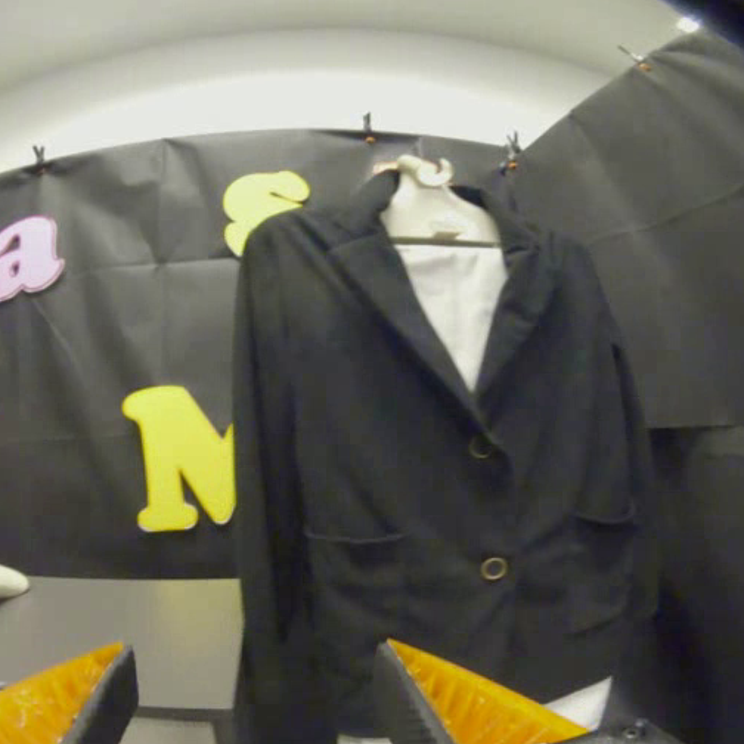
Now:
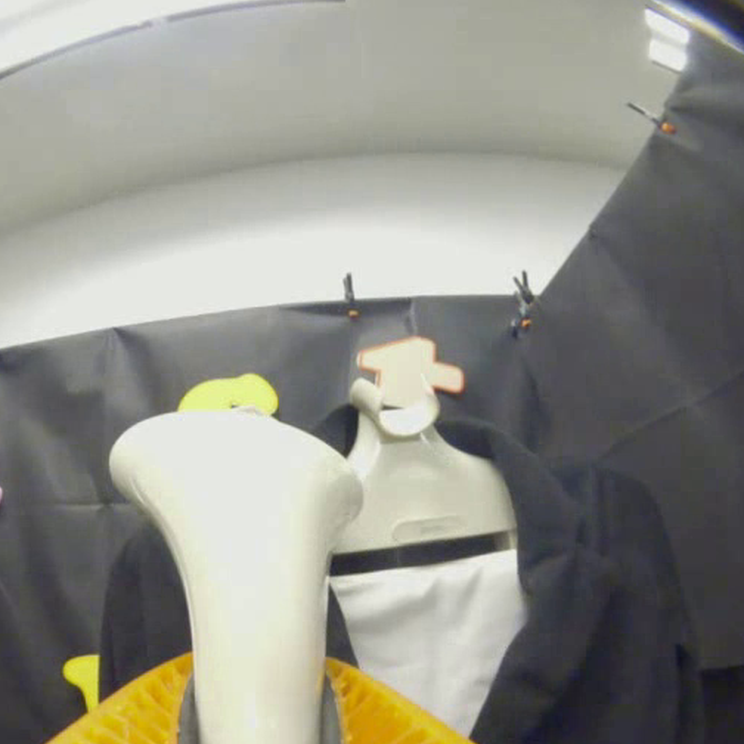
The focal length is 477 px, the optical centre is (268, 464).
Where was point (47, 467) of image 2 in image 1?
[106, 239]
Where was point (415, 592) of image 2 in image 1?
[442, 256]
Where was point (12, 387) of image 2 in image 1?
[67, 185]
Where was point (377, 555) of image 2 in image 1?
[418, 239]
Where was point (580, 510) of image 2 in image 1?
[538, 239]
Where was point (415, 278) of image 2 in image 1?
[423, 122]
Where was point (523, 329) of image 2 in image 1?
[509, 169]
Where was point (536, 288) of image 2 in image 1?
[523, 144]
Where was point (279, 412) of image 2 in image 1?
[310, 199]
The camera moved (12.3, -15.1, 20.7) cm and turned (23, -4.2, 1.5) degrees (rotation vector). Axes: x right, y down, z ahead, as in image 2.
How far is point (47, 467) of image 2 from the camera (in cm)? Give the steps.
Same point in image 1: (106, 239)
Lens distortion: too large to triangulate
Depth by eye ~ 79.6 cm
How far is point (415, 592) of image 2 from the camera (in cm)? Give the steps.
Same point in image 1: (442, 256)
Lens distortion: too large to triangulate
Depth by eye ~ 26.1 cm
